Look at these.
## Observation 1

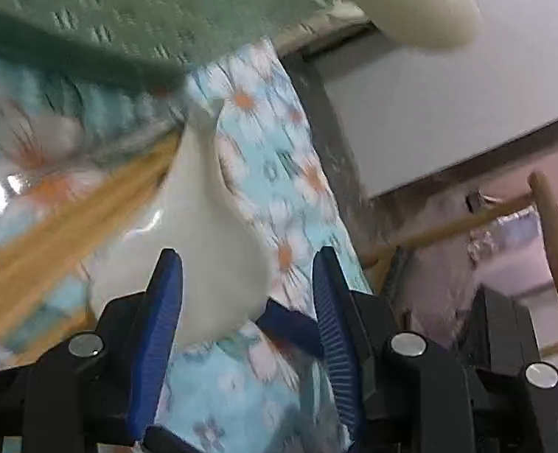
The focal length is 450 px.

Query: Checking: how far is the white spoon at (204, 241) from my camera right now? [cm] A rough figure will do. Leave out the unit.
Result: 23
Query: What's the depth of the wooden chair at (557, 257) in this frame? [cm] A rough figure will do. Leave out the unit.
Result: 82
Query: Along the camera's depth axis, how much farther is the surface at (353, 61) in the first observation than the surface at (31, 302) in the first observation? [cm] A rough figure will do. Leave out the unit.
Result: 176
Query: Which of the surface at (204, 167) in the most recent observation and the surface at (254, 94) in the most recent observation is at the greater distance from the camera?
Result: surface at (254, 94) in the most recent observation
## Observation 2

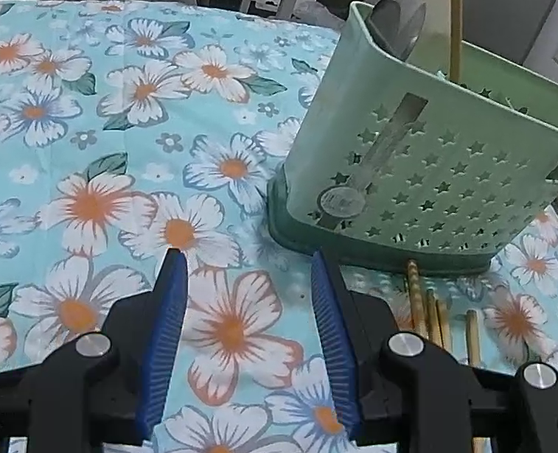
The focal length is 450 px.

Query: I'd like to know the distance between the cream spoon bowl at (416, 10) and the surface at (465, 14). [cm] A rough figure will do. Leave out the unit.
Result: 199
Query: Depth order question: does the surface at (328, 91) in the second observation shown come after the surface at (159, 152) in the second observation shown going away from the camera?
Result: Nope
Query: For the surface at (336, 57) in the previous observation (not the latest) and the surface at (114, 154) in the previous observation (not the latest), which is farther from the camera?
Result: surface at (336, 57) in the previous observation (not the latest)
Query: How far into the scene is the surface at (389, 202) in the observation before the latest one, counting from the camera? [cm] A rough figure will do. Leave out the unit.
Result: 222
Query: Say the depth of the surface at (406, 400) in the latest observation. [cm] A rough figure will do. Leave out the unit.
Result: 7
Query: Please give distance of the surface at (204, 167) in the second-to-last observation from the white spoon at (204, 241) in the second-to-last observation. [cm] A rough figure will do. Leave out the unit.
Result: 4
